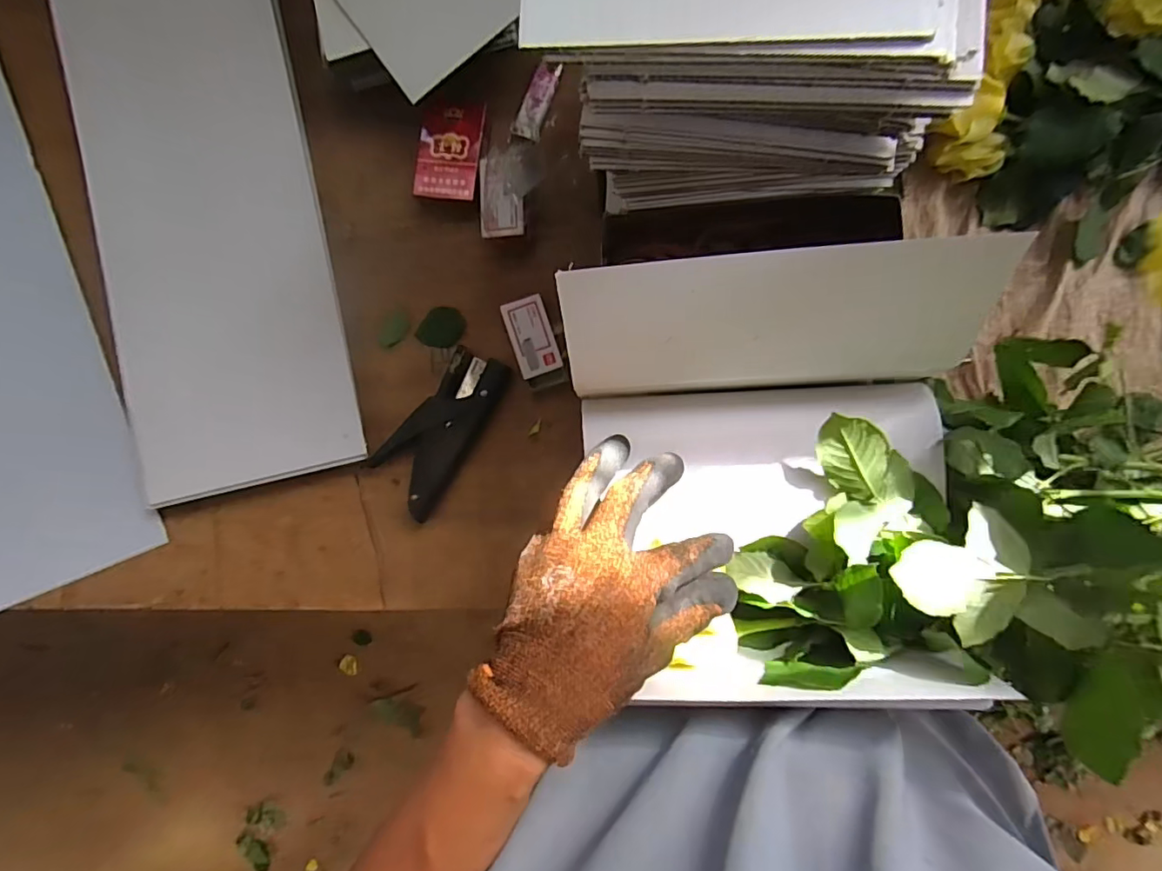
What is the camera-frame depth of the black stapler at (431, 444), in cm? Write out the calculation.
Edge pixels: (510, 368), (409, 513)
True size parallel to the image plane ≈ 15.7 cm
Size in pixels = sqrt((510 - 409)^2 + (513 - 368)^2) = 177 px
Focal length ≈ 540 px
Depth = focal length * true size / size in pixels = 540 * 15.7 / 177 = 47.9 cm
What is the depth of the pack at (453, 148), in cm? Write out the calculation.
Edge pixels: (455, 105), (442, 200)
True size parallel to the image plane ≈ 8.4 cm
Size in pixels = sqrt((455 - 442)^2 + (200 - 105)^2) = 96 px
Depth = focal length * true size / size in pixels = 540 * 8.4 / 96 = 47.2 cm
